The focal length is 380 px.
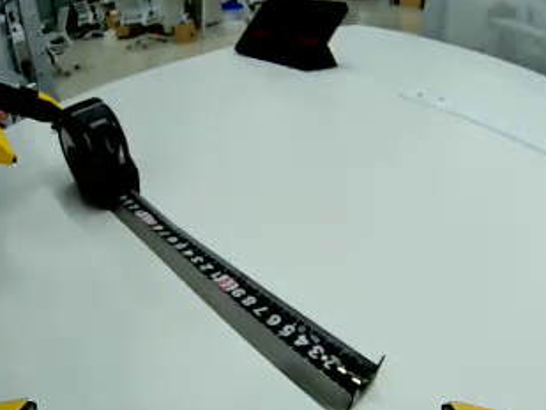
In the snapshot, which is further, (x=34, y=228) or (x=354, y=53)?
(x=354, y=53)

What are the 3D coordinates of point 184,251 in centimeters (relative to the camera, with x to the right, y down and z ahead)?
(-5.8, 3.1, 24.0)

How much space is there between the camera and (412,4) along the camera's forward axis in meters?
4.942

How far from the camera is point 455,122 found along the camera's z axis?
41.2 centimetres

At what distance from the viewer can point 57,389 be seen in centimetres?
16.1

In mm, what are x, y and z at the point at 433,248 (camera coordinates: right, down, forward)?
(114, 29, 246)

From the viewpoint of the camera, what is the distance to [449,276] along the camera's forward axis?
0.225 metres

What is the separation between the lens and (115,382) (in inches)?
6.66

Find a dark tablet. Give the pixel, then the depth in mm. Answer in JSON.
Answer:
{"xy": [290, 32], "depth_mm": 656}

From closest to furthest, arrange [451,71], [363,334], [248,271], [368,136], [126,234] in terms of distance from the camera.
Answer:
[363,334] < [248,271] < [126,234] < [368,136] < [451,71]

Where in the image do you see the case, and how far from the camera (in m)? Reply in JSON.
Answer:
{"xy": [96, 147], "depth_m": 0.277}

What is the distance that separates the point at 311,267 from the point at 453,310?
0.311 ft

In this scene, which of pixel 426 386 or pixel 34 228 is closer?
pixel 426 386

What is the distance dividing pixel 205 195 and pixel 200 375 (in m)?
0.159

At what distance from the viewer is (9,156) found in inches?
7.93

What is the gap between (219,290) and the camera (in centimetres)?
21.1

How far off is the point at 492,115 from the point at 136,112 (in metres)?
0.481

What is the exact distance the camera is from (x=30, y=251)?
249mm

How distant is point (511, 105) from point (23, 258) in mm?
637

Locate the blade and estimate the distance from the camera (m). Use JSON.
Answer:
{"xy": [242, 292], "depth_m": 0.211}
